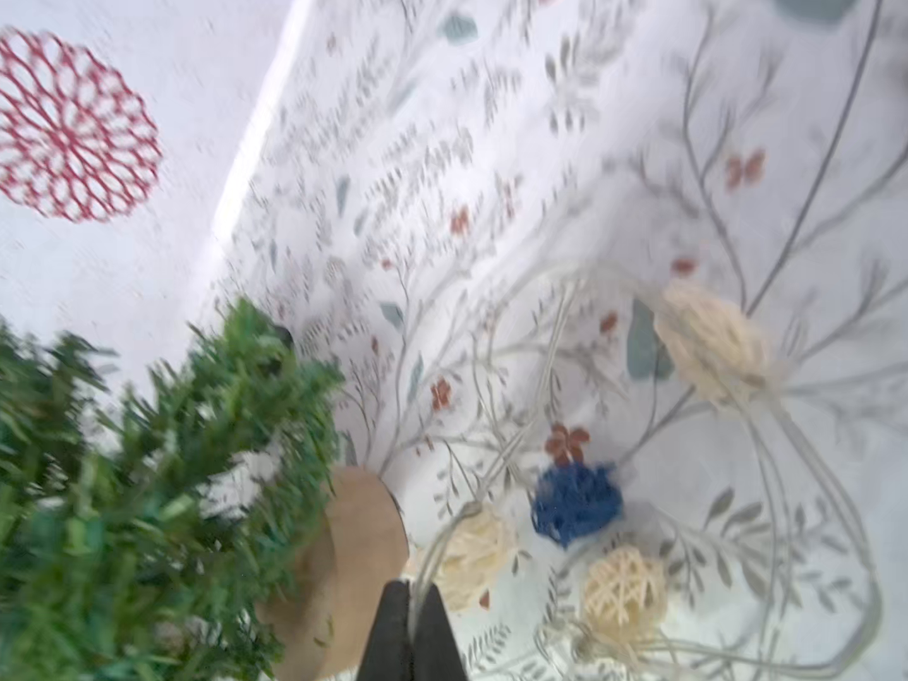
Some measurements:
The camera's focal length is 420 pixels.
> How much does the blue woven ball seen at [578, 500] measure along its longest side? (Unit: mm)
36
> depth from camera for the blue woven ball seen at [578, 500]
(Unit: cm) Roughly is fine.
17
